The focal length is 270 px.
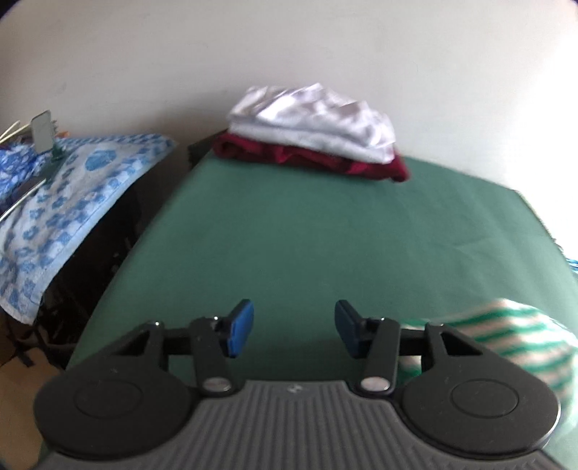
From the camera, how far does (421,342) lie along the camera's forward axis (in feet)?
0.284

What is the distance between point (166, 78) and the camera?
454mm

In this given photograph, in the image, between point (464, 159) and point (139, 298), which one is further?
point (464, 159)

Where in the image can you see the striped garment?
(524, 336)

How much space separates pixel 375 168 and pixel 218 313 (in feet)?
1.047

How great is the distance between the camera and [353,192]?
38.4cm

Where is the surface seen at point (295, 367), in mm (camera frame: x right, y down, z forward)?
(-2, 95, 187)

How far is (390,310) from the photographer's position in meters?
0.237

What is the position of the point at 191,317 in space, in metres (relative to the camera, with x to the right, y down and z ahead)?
(-0.088, 0.063, 0.203)

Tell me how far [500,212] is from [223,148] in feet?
1.763

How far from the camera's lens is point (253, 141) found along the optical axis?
1.251 feet

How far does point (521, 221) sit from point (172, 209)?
2.102 ft

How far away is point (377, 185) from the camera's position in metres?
0.413

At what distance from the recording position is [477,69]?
396 mm

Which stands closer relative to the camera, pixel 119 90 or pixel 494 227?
pixel 494 227

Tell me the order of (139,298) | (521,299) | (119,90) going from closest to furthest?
(139,298) → (521,299) → (119,90)

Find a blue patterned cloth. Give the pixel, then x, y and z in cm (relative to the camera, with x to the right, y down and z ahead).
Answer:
(72, 203), at (-34.2, -5.6, 29.8)

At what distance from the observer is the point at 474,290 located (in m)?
0.269

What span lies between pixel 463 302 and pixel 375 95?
42.6 cm
